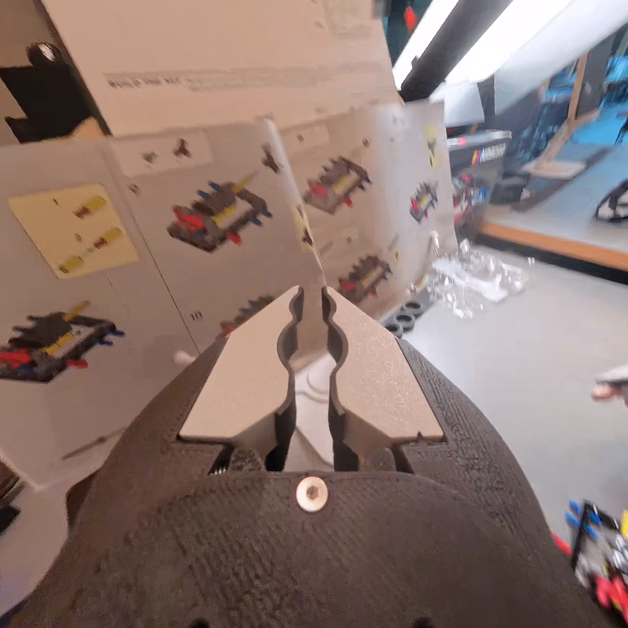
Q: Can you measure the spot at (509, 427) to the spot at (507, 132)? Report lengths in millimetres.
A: Approximately 569 mm.
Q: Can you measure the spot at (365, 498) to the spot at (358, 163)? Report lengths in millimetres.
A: Approximately 272 mm.
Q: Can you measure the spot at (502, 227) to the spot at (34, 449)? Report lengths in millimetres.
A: Approximately 874 mm.
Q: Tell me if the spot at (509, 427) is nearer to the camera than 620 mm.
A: yes
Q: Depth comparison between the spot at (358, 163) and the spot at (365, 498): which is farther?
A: It would be the spot at (358, 163).
